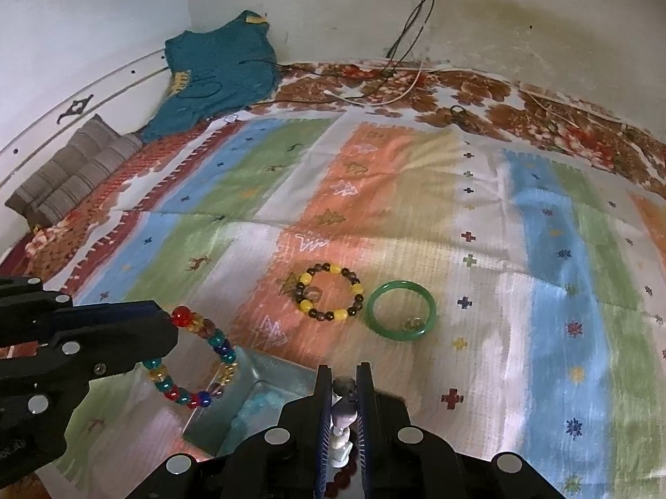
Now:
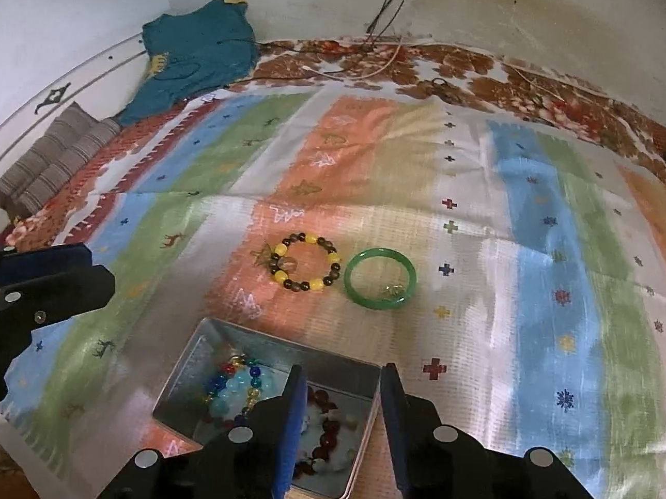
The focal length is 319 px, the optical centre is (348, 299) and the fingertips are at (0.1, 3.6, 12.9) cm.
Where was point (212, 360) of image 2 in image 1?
[237, 385]
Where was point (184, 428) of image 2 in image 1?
[209, 446]
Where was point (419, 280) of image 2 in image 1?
[438, 312]
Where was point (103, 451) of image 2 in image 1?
[124, 466]
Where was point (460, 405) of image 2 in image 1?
[474, 433]
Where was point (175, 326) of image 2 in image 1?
[201, 350]
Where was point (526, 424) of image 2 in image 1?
[536, 451]
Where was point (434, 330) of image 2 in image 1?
[452, 362]
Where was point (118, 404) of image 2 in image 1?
[142, 422]
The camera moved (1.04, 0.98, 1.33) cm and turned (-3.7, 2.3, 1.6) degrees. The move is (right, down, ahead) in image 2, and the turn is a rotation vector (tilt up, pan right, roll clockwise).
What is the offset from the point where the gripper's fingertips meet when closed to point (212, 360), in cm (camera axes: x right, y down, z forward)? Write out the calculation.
Same point in image 1: (237, 385)
Lens distortion: too large to triangulate
Depth by eye ≈ 24.1 cm
Right of the camera ≈ -11.2 cm
Down from the camera ≈ 4.9 cm
Offset = (right, down, depth) - fingertips = (-11.2, 4.9, 24.1) - (0.1, 3.6, 12.9) = (-11.3, 1.3, 11.2) cm
Between the fingers? no
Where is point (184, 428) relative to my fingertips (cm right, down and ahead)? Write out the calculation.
Same point in image 1: (209, 446)
Lens distortion: too large to triangulate
Depth by eye ≈ 21.3 cm
Right of the camera ≈ -13.0 cm
Down from the camera ≈ 10.2 cm
Offset = (right, down, depth) - fingertips = (-13.0, 10.2, 21.3) - (0.1, 3.6, 12.9) = (-13.1, 6.6, 8.4) cm
Between the fingers? no
